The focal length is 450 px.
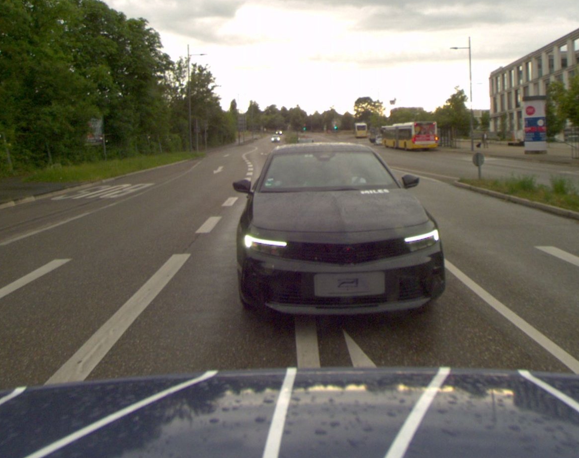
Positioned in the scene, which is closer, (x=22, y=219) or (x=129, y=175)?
(x=22, y=219)

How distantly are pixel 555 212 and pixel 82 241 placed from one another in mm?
8895

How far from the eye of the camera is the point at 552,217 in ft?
28.8

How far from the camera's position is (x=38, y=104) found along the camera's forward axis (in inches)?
1023

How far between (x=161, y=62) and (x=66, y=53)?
37.1 feet

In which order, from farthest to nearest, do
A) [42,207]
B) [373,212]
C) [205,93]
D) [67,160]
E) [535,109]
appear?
1. [205,93]
2. [535,109]
3. [67,160]
4. [42,207]
5. [373,212]

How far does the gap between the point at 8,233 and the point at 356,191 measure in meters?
7.70

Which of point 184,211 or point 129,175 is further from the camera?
point 129,175

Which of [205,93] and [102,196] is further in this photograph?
[205,93]

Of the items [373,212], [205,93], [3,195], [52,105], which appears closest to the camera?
[373,212]

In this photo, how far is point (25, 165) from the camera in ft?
73.0

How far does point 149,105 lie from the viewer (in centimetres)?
3826

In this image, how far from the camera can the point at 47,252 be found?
7.55m

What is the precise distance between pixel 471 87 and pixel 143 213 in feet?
118

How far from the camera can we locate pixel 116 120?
1299 inches

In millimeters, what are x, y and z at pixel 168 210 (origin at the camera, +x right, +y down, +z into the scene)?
(-2979, -538, 11212)

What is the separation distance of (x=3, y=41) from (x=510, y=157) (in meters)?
31.2

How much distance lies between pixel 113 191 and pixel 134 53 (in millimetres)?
23181

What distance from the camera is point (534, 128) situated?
31.0 meters

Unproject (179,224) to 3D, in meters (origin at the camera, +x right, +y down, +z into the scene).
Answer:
(-2.25, -0.17, 9.38)

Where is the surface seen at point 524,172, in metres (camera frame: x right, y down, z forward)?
(10.81, -2.71, 20.67)

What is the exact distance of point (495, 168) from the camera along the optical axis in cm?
2283

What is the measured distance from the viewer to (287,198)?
5724 mm
